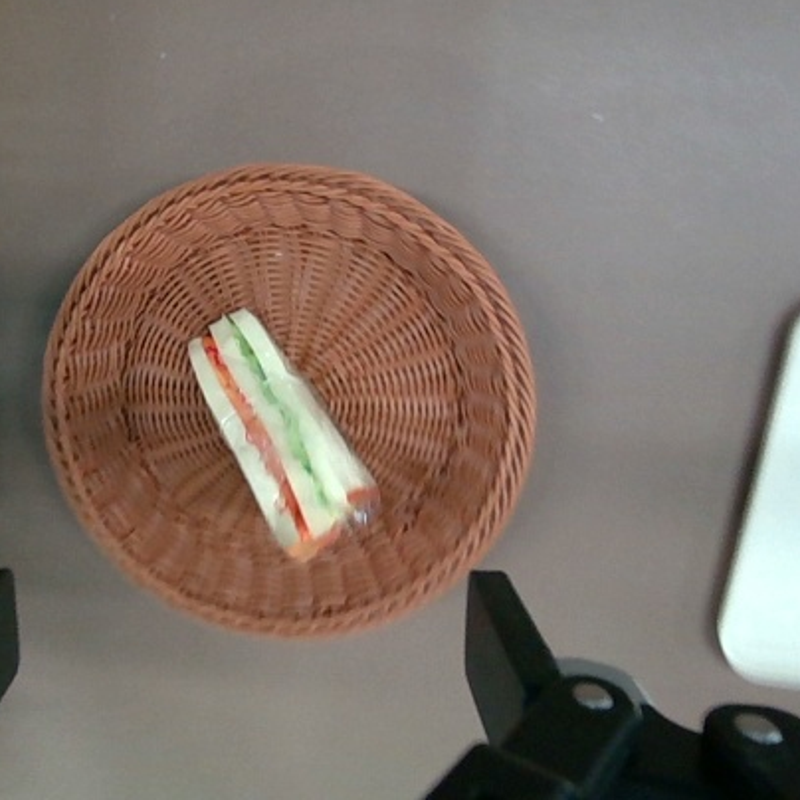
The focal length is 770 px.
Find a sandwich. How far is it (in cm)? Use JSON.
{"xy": [313, 492], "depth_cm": 39.6}
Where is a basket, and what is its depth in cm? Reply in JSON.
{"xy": [389, 313], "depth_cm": 47.5}
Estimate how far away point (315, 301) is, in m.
0.477
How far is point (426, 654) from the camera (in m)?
0.539
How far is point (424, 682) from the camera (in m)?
0.545
